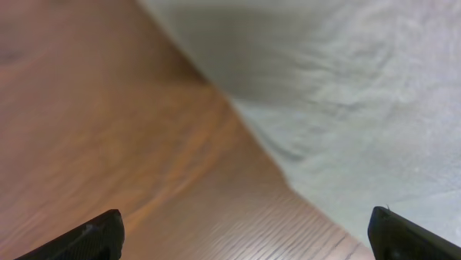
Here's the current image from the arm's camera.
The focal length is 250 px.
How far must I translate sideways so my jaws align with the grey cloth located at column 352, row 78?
right by 0.094 m

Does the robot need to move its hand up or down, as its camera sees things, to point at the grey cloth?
up

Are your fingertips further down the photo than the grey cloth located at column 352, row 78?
yes

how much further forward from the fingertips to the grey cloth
approximately 0.149 m

